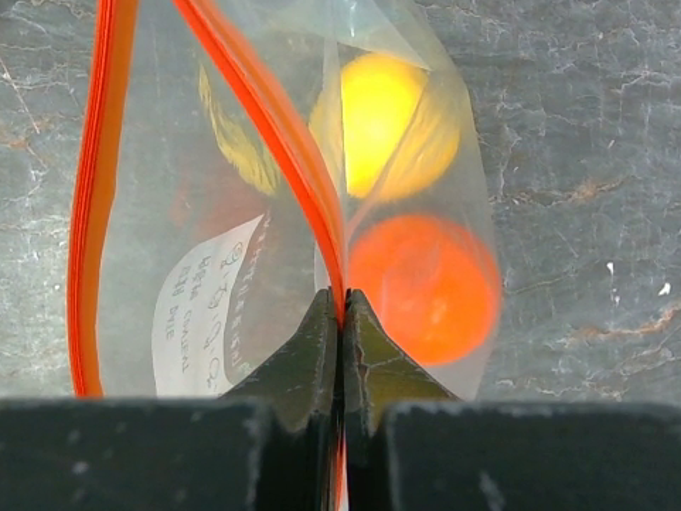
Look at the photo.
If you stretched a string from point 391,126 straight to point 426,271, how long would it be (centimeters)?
9.3cm.
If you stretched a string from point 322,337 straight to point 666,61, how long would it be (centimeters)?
37.7cm.
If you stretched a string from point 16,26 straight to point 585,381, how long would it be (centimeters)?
43.0cm.
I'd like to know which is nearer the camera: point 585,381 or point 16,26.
Point 16,26.
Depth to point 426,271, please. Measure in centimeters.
35.2cm.
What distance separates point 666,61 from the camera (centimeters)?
36.9cm.
